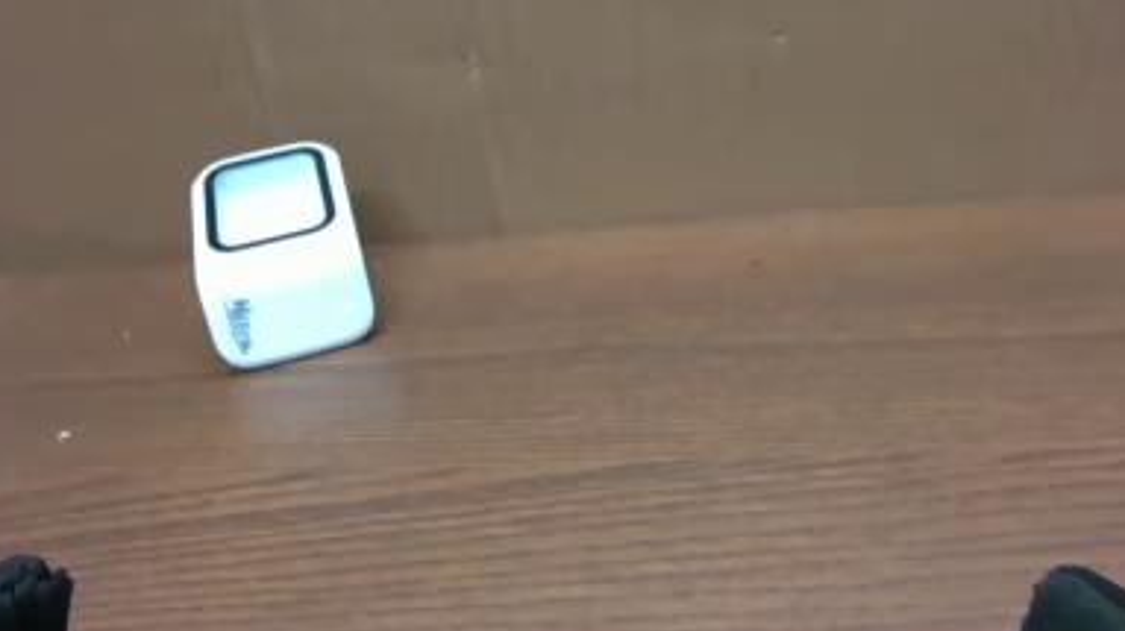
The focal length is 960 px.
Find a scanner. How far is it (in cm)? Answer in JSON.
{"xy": [277, 253], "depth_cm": 51.9}
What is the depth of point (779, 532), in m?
0.358
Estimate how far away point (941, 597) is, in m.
0.320
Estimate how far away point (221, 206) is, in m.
0.552
